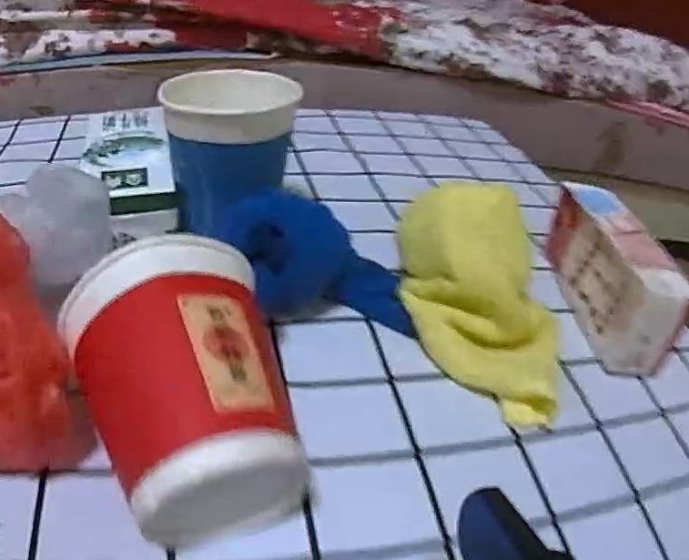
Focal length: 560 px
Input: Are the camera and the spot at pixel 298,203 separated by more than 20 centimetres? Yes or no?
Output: Yes.
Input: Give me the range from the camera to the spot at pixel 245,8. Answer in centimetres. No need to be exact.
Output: I'd estimate 51 centimetres.
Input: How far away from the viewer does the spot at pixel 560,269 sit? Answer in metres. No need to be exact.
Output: It's about 0.31 metres away.
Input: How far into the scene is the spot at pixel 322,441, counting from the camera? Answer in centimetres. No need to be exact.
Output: Estimated at 20 centimetres.
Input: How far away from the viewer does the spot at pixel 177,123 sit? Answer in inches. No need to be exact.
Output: It's roughly 9 inches from the lens.
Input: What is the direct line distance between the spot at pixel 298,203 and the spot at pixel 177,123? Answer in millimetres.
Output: They're about 67 millimetres apart.
